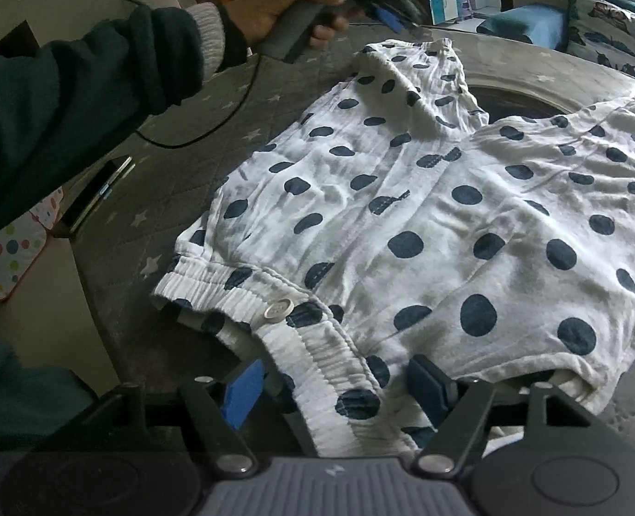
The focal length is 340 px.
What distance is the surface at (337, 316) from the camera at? Roughly 179 millimetres from the viewpoint.
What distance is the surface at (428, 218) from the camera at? Roughly 213 millimetres from the viewpoint.
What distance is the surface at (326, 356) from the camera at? Roughly 164 millimetres from the viewpoint.
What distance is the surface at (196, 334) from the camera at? Roughly 218 millimetres from the viewpoint.
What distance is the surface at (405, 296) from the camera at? Roughly 179 millimetres from the viewpoint.
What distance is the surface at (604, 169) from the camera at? Roughly 206 millimetres from the viewpoint.
